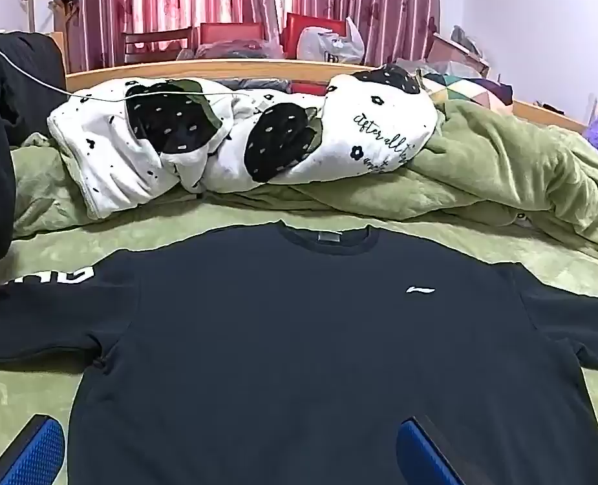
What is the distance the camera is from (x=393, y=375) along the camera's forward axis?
397 millimetres

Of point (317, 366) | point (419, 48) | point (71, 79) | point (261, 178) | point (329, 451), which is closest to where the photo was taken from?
point (329, 451)

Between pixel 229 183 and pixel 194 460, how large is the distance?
526 mm

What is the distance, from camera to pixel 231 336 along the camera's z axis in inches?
16.47

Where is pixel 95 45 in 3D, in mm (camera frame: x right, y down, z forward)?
(-1119, -1223, 1929)

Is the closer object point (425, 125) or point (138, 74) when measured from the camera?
point (425, 125)

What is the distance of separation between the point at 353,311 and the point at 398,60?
233.3cm

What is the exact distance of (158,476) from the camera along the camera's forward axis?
258 millimetres

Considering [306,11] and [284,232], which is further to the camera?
[306,11]

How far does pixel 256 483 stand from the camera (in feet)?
0.882

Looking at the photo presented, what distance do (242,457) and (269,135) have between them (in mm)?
540

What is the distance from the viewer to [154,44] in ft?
6.446

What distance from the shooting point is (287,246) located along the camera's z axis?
0.603 m

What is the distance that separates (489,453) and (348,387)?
0.160m

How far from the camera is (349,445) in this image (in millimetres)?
315

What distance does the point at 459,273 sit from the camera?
58.8cm

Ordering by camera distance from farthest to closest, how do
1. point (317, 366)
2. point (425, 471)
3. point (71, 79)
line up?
point (71, 79) > point (317, 366) > point (425, 471)

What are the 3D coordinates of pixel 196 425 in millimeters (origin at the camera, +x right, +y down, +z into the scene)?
(-86, 159, 311)

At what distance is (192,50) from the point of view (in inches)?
75.57

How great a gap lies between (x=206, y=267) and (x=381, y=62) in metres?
2.278

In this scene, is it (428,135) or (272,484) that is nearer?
(272,484)

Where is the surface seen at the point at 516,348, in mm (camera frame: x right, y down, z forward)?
(286, 122, 449)

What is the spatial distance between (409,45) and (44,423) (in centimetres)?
272.1
